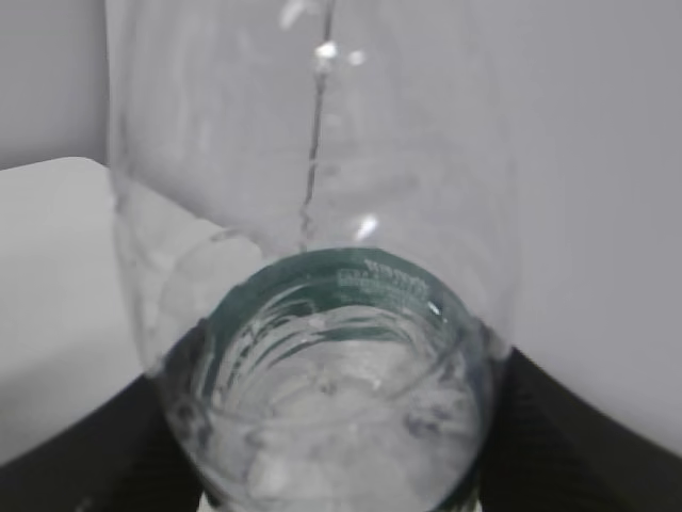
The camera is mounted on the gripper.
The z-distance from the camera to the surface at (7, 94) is 70.7 cm.
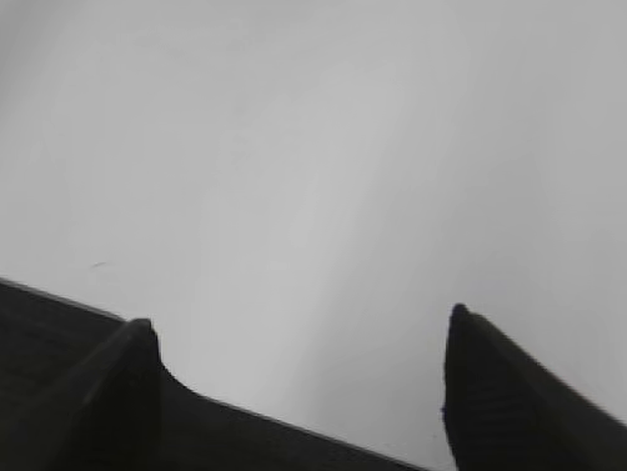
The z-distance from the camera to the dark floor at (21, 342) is 112.5 cm.
